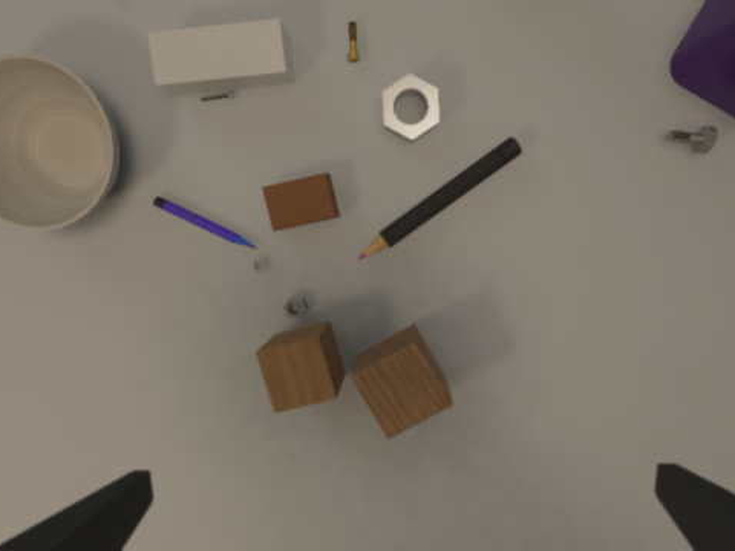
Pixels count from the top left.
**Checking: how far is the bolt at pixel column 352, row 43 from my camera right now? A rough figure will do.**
Approx. 12 in.

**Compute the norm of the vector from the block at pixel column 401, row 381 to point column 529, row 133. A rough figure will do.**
Approx. 8 in.

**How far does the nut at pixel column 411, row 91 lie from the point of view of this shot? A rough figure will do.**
Approx. 12 in.

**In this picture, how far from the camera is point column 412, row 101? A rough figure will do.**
Approx. 13 in.

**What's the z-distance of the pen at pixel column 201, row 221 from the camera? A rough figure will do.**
Approx. 14 in.

